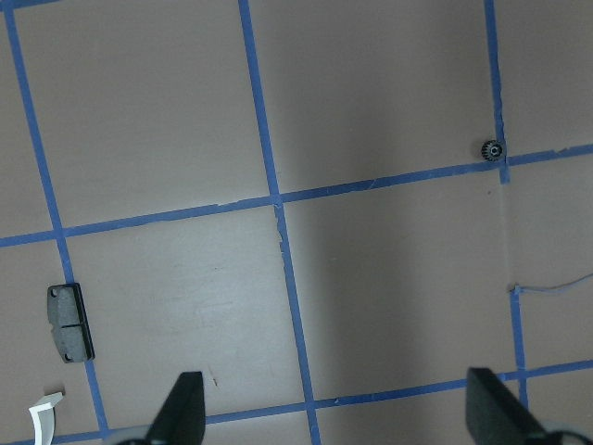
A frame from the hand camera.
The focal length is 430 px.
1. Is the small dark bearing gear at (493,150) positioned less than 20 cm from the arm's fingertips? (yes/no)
no
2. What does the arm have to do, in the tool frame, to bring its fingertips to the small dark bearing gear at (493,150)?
18.7 cm to the right / 10.1 cm up / 30.0 cm forward
